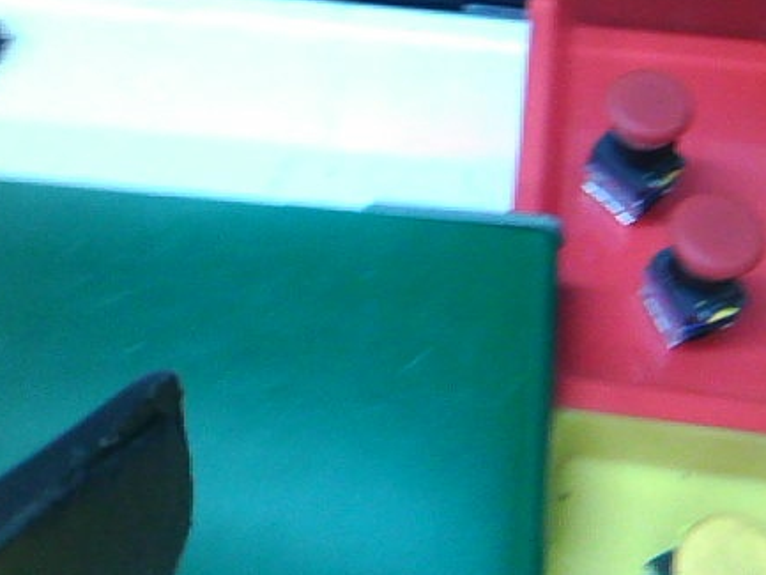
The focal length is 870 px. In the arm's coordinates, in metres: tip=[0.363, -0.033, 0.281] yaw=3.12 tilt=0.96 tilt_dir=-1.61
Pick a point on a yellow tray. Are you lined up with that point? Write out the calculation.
Yellow tray: at (634, 480)
Going straight down, the gripper lands: below the picture
Error right in the picture ≈ 0.064 m
Error up in the picture ≈ 0.068 m
Picture right, in the arm's axes = (cos(yaw), sin(yaw)) = (cos(3.12), sin(3.12)) = (-1.000, 0.022)
Picture up, in the arm's axes = (-sin(yaw), cos(yaw)) = (-0.022, -1.000)
Move = error right * picture right + error up * picture up = 0.064 * (-1.000, 0.022) + 0.068 * (-0.022, -1.000) = (-0.065, -0.067) m
Goal = tip + move = (0.363, -0.033) + (-0.065, -0.067) = (0.298, -0.100) m
Length of the move = sqrt((-0.065)^2 + (-0.067)^2) = 0.093 m
Lined up (within 0.02 m)? 0.093 >= 0.02, so no
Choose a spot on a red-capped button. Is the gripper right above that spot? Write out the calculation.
Red-capped button: at (650, 103)
Going straight down, the gripper lands: below the picture
Error right in the picture ≈ 0.072 m
Error up in the picture ≈ 0.204 m
Picture right, in the arm's axes = (cos(yaw), sin(yaw)) = (cos(3.12), sin(3.12)) = (-1.000, 0.022)
Picture up, in the arm's axes = (-sin(yaw), cos(yaw)) = (-0.022, -1.000)
Move = error right * picture right + error up * picture up = 0.072 * (-1.000, 0.022) + 0.204 * (-0.022, -1.000) = (-0.076, -0.202) m
Goal = tip + move = (0.363, -0.033) + (-0.076, -0.202) = (0.287, -0.235) m
Length of the move = sqrt((-0.076)^2 + (-0.202)^2) = 0.216 m
Lined up (within 0.02 m)? 0.216 >= 0.02, so no
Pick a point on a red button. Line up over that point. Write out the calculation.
Red button: at (717, 230)
Going straight down, the gripper lands: below the picture
Error right in the picture ≈ 0.092 m
Error up in the picture ≈ 0.141 m
Picture right, in the arm's axes = (cos(yaw), sin(yaw)) = (cos(3.12), sin(3.12)) = (-1.000, 0.022)
Picture up, in the arm's axes = (-sin(yaw), cos(yaw)) = (-0.022, -1.000)
Move = error right * picture right + error up * picture up = 0.092 * (-1.000, 0.022) + 0.141 * (-0.022, -1.000) = (-0.095, -0.139) m
Goal = tip + move = (0.363, -0.033) + (-0.095, -0.139) = (0.268, -0.172) m
Length of the move = sqrt((-0.095)^2 + (-0.139)^2) = 0.168 m
Lined up to begin with (within 0.02 m)? 0.168 >= 0.02, so no
